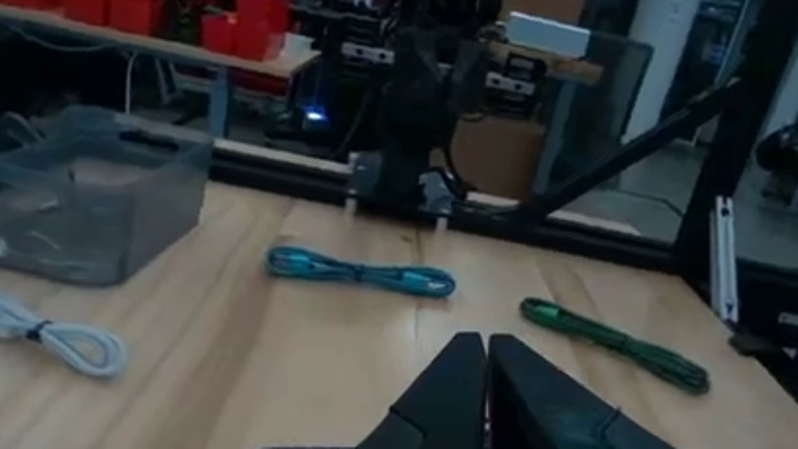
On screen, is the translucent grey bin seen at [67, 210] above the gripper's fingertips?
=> Yes.
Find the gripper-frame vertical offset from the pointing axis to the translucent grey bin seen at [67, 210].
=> 6.3 cm down.
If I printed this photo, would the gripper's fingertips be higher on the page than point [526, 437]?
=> Yes.
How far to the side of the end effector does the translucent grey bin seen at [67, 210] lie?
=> 26.9 cm to the left.
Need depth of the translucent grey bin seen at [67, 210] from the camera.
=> 44.1 cm.
